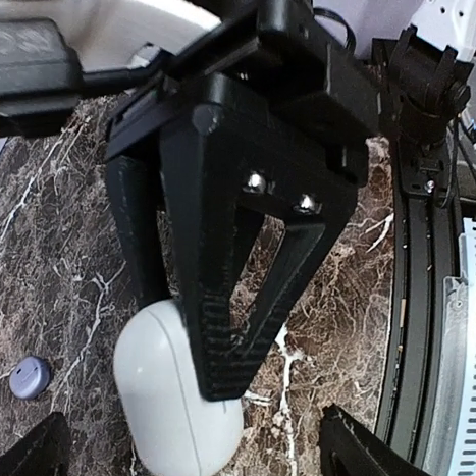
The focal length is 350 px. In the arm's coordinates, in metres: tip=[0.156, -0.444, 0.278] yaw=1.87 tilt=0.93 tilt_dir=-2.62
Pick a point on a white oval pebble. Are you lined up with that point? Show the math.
White oval pebble: pixel (167, 409)
Where the gripper would land if lowered straight down: (197, 430)
Offset right in the image ≈ -0.007 m
Offset up in the image ≈ 0.007 m
Image right, in the arm's axes = (cos(yaw), sin(yaw)) = (cos(1.87), sin(1.87)) = (-0.295, 0.956)
Image up, in the arm's axes = (-sin(yaw), cos(yaw)) = (-0.956, -0.295)
Move = offset right × image right + offset up × image up = -0.007 × (-0.295, 0.956) + 0.007 × (-0.956, -0.295) = (-0.005, -0.009) m
Target = tip + move = (0.156, -0.444) + (-0.005, -0.009) = (0.151, -0.453) m
Distance to move = √((-0.005)² + (-0.009)²) = 0.010 m
Lined up (within 0.02 m)? 0.010 < 0.02, so yes
